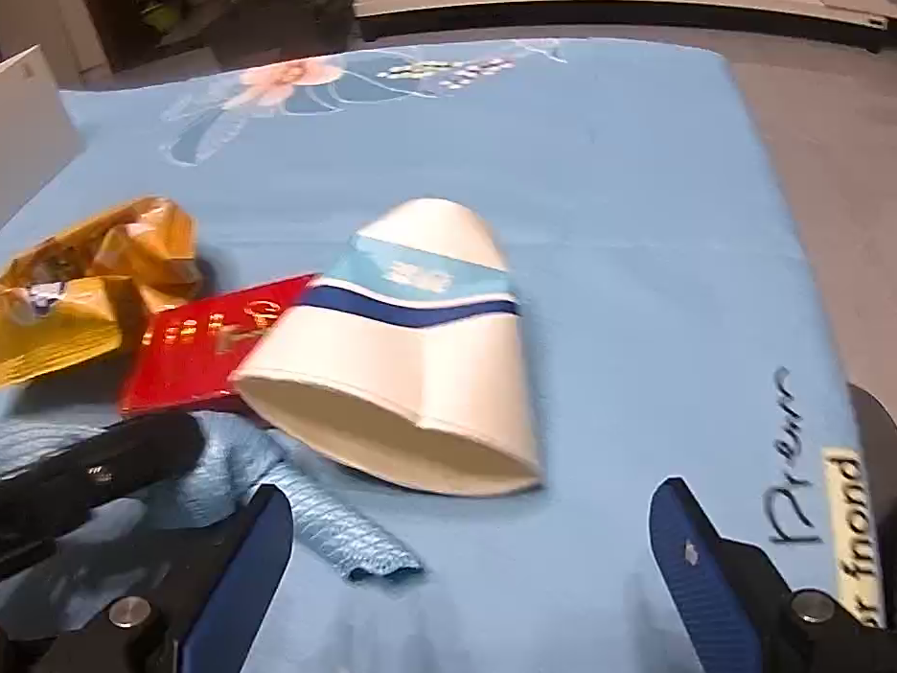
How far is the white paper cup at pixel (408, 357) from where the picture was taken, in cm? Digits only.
16.4
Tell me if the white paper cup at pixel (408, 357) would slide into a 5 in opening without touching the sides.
yes
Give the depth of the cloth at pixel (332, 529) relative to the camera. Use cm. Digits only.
16.4
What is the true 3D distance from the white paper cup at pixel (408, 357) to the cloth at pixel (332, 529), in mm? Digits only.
56
